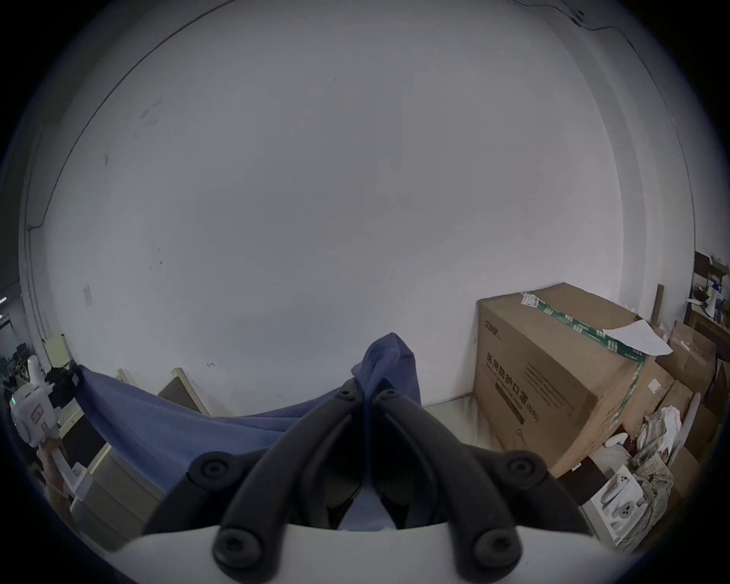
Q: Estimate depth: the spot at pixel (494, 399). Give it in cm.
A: 69.7 cm.
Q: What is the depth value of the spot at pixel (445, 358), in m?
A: 0.872 m or so.
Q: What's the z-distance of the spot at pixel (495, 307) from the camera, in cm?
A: That's 73.2 cm.
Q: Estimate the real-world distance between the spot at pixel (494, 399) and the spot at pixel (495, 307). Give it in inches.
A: roughly 14.8 in
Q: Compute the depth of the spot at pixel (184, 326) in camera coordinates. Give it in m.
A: 0.789 m from the camera.
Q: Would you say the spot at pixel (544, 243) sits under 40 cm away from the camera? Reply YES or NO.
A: NO
